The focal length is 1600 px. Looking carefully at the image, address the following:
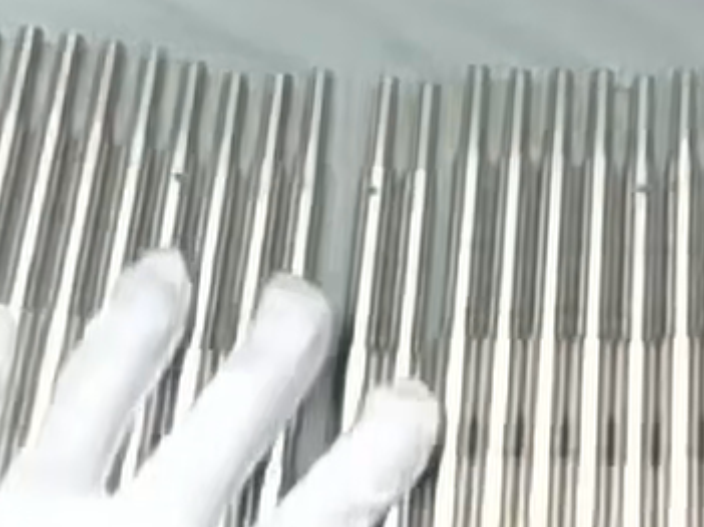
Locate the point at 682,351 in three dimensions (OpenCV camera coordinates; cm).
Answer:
(7.4, 2.0, 35.3)

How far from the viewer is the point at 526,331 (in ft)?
1.170

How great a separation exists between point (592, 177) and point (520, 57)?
0.121 feet

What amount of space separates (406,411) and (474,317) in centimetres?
3.2

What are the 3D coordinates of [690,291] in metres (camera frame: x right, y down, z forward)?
(0.077, 0.007, 0.359)

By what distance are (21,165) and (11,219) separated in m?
0.014

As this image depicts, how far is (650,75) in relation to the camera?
0.381 metres

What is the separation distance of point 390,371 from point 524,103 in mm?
75

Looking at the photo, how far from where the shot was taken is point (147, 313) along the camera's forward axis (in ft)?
1.147

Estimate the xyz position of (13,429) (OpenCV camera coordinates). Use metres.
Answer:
(-0.069, 0.034, 0.343)

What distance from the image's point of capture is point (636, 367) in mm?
352

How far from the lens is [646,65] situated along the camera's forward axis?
0.382m

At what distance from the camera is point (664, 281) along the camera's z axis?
0.360m

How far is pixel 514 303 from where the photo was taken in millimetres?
359

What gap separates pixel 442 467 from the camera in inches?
13.63

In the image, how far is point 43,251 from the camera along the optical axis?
0.369 meters

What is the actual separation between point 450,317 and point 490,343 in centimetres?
1.1
